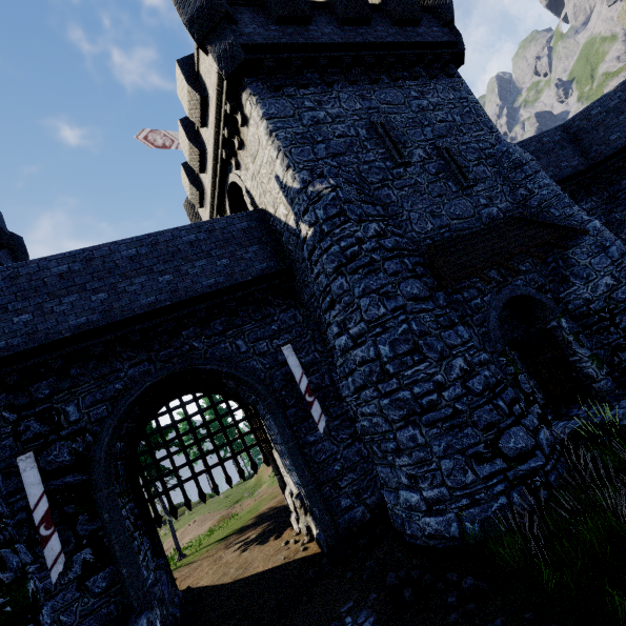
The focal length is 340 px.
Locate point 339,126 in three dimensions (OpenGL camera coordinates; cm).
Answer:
(84, 605, -1115)

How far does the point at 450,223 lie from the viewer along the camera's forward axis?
36.7 feet

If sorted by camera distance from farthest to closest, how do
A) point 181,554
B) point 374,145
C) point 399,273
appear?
point 181,554 → point 374,145 → point 399,273

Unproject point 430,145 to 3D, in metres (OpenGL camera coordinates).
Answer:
(4.19, 5.95, -12.28)

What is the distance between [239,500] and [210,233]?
3053cm

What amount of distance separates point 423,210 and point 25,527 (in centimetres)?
1376

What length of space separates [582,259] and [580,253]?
0.26 m

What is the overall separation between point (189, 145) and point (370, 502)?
15464 millimetres

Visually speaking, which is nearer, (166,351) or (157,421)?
(166,351)

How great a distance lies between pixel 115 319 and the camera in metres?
9.50

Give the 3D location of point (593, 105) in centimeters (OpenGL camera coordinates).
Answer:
(1317, 971, -1640)

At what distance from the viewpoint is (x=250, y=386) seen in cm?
1041

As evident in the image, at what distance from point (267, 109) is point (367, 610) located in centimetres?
1295

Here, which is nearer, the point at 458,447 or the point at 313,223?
the point at 458,447

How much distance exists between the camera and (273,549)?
12216 mm

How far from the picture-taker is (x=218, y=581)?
462 inches

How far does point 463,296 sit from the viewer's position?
10.2 m

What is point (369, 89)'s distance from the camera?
40.4 ft

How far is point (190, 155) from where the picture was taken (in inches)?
588

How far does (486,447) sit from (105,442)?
9353 mm

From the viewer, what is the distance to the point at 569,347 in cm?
1113

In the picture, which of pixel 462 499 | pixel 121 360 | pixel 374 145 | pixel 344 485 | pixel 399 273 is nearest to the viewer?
pixel 462 499

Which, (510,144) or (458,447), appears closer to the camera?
(458,447)
